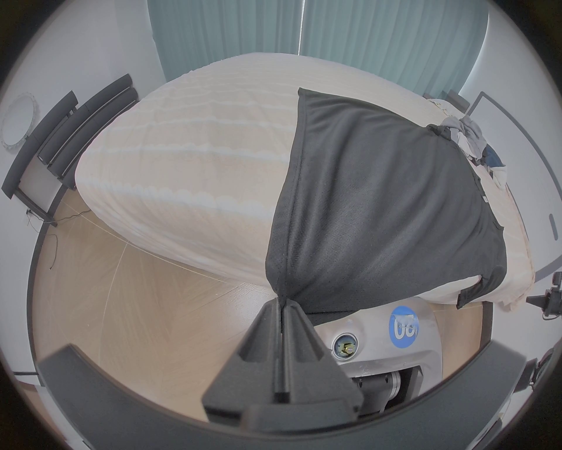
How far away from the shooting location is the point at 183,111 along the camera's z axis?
233 mm

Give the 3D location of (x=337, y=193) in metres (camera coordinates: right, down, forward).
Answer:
(0.061, -0.034, 0.155)

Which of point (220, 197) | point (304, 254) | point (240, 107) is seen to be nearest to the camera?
point (304, 254)

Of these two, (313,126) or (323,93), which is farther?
(323,93)

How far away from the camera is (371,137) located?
0.666 feet

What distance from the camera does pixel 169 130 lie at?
0.200 metres

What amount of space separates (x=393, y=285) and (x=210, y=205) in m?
0.214

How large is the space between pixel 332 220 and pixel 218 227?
120 mm

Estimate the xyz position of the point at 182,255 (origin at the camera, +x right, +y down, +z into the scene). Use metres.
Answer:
(-0.187, 0.057, 0.257)

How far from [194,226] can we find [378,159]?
0.255 meters

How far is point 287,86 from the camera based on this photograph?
30.4 cm

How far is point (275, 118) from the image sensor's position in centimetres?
22.2

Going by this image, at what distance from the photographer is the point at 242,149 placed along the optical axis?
18.2 centimetres

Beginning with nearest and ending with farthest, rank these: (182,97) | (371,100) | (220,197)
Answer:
(220,197) → (182,97) → (371,100)

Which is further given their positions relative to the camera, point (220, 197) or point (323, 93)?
point (323, 93)

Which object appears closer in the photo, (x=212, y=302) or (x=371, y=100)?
(x=371, y=100)

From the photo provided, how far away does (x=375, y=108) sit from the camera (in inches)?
10.02

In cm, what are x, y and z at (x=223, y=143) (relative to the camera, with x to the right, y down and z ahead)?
(-7.8, -11.2, 18.6)

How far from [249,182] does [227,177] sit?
2.8 cm

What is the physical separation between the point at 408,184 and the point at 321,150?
12.9 centimetres

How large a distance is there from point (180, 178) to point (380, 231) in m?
0.236

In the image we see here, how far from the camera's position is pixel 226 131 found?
199mm

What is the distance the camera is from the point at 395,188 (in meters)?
0.161
